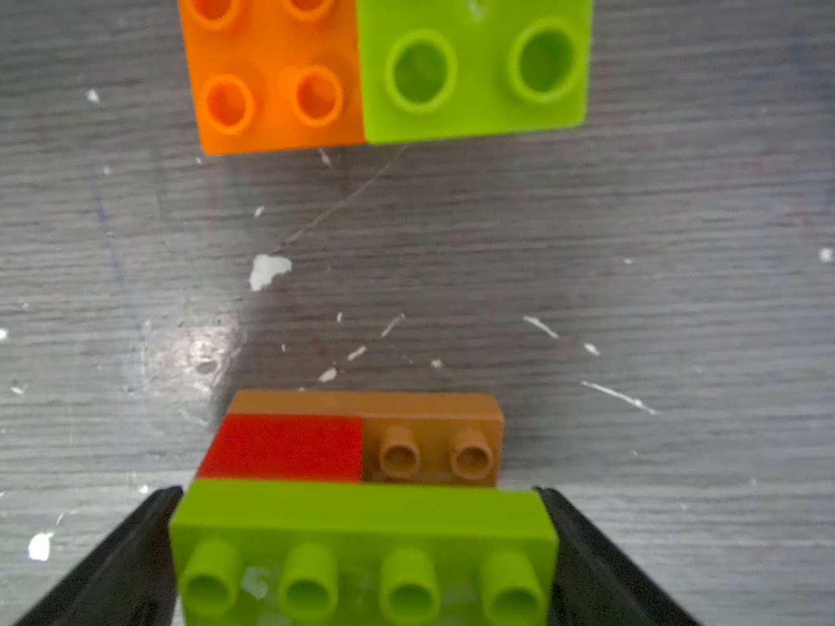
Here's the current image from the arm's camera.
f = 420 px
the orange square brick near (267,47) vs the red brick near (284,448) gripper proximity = the red brick
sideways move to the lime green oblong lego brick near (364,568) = left: 1 mm
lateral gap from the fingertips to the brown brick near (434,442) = right: 14 mm
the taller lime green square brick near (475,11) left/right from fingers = right: 13 mm
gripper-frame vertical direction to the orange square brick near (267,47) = up
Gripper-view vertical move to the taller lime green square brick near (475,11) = up
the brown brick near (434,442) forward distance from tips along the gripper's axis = 6 mm
